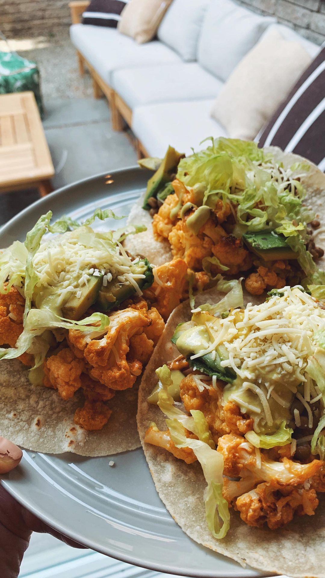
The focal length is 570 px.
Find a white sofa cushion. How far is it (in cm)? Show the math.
Position in the image: (259, 85)
Opposite edges: (226, 129), (292, 41)
Apparent size = sqrt((292 - 226)**2 + (129 - 41)**2) = 110 px
Real size ~ 43.9 cm
Depth = focal length * real size / apparent size = 570 * 43.9 / 110 = 227.5 cm
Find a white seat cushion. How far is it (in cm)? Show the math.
Position in the image: (165, 83)
Opposite edges: (111, 85), (220, 82)
Apparent size = sqrt((220 - 111)**2 + (85 - 82)**2) = 109 px
Real size ~ 55.4 cm
Depth = focal length * real size / apparent size = 570 * 55.4 / 109 = 289.7 cm
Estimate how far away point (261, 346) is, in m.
1.107
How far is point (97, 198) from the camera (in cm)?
170.1
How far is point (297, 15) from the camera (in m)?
2.627
